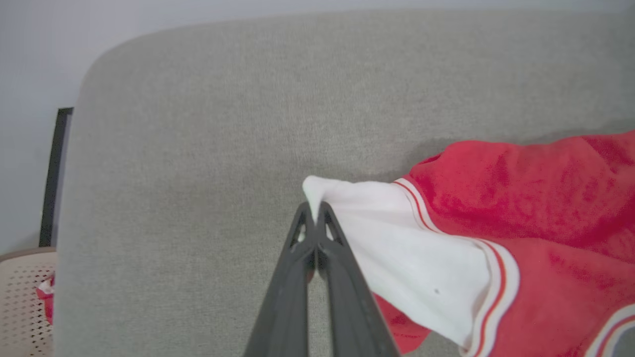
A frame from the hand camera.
Q1. In terms of distance to the camera, which is greater: pixel (523, 89) or pixel (220, 309)?
A1. pixel (523, 89)

Q2. I need the actual distance from pixel (254, 139) to pixel (220, 309), not the on-screen one. (Unit: centimetres) No need to be exact.
A2. 16

Q3. Depth reading at pixel (254, 139) (centimetres)? No need to be exact.
A3. 25

Q4. Tell me which of pixel (103, 279) and pixel (114, 19) sits nearer to the lens.
A4. pixel (103, 279)

Q5. I need the actual distance from pixel (114, 19) to pixel (528, 195), not the on-screen one. (Unit: centimetres) No need to be exact.
A5. 60

